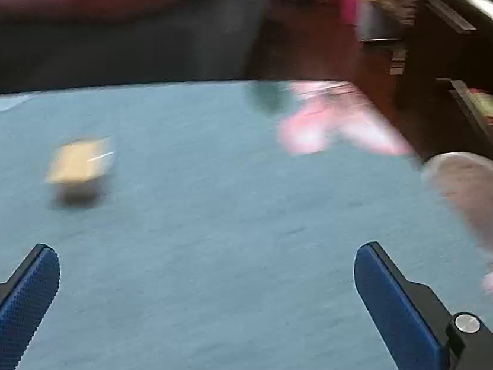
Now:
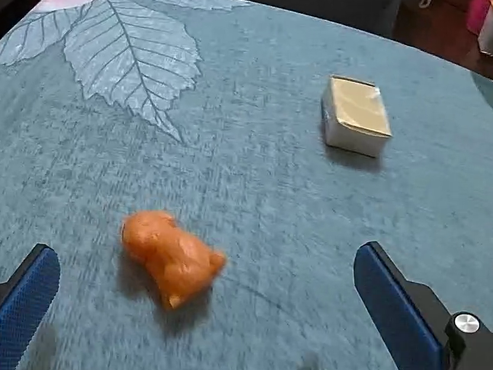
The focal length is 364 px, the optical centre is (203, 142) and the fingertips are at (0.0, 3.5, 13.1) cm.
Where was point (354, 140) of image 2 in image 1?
[75, 188]
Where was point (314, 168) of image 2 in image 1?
[45, 216]
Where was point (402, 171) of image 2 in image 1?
[125, 199]
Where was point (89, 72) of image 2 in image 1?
out of view
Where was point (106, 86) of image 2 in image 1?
out of view
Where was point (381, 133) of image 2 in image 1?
[90, 176]
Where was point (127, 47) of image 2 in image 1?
out of view
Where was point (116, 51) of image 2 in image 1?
out of view
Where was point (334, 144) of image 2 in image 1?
[68, 193]
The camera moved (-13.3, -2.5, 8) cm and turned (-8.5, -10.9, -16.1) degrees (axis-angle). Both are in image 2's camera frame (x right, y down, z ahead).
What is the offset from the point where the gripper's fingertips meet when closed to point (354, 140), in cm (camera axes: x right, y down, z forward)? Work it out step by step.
In image 1: (75, 188)
Lens distortion: too large to triangulate
Estimated depth ≈ 19.7 cm
Right of the camera ≈ 8.7 cm
Down from the camera ≈ -0.1 cm
From the fingertips = (right, down, depth) − fingertips = (8.7, -0.1, 19.7) − (0.0, 3.5, 13.1) = (8.7, -3.6, 6.6) cm
Is that point where the fingertips would close? no
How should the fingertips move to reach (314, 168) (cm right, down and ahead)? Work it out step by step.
In image 1: (45, 216)
Lens distortion: too large to triangulate
Estimated depth ≈ 19.2 cm
Right of the camera ≈ 6.0 cm
Down from the camera ≈ 1.5 cm
From the fingertips = (right, down, depth) − fingertips = (6.0, 1.5, 19.2) − (0.0, 3.5, 13.1) = (6.0, -2.0, 6.1) cm
Is that point where the fingertips would close? no
